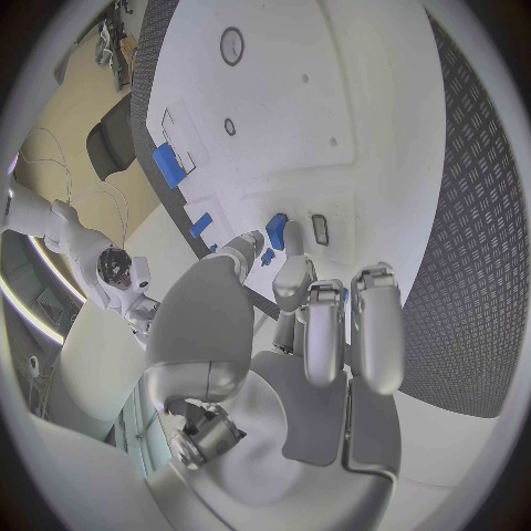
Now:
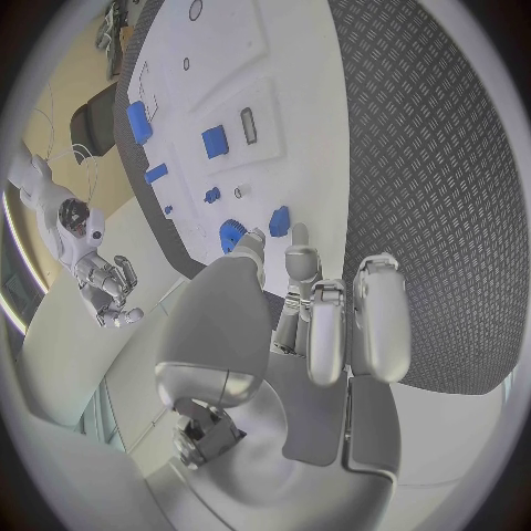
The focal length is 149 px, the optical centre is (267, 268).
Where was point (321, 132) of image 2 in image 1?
[393, 257]
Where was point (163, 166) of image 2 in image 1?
[206, 216]
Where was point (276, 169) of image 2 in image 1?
[341, 265]
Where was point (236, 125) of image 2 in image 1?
[304, 221]
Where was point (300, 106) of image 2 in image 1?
[379, 231]
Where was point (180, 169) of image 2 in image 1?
[226, 219]
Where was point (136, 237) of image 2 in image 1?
[167, 240]
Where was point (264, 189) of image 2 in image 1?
[327, 272]
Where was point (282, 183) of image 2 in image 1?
[346, 275]
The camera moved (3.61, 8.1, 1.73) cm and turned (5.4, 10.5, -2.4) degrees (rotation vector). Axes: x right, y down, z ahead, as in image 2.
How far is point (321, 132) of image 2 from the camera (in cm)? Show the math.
Match in image 1: (393, 257)
Lens distortion: too large to triangulate
Depth ≈ 8.3 cm
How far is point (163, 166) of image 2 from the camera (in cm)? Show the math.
Match in image 1: (206, 216)
Lens distortion: too large to triangulate
Depth ≈ 18.6 cm
